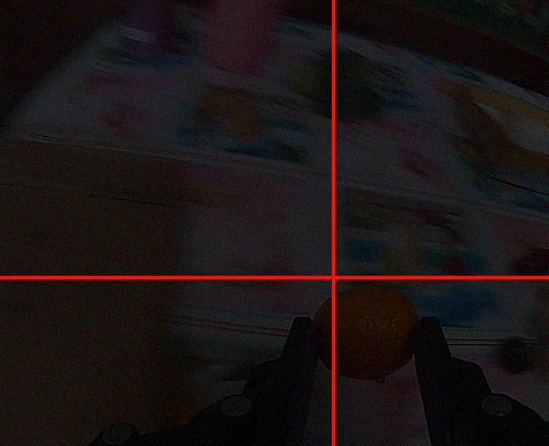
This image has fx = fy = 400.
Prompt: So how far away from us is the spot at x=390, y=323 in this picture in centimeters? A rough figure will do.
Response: 11 centimetres

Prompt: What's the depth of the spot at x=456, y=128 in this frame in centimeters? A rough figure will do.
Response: 47 centimetres

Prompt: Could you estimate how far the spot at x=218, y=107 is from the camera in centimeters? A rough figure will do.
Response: 39 centimetres

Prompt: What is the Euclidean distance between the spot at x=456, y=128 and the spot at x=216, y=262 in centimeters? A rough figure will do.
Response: 37 centimetres

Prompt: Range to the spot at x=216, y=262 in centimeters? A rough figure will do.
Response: 26 centimetres

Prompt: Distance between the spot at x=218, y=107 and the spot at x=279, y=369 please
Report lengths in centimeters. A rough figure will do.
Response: 34 centimetres

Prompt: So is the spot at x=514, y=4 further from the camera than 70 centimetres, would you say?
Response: yes

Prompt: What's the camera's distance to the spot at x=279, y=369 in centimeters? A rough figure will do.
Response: 9 centimetres

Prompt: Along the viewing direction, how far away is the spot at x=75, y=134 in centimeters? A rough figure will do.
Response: 33 centimetres

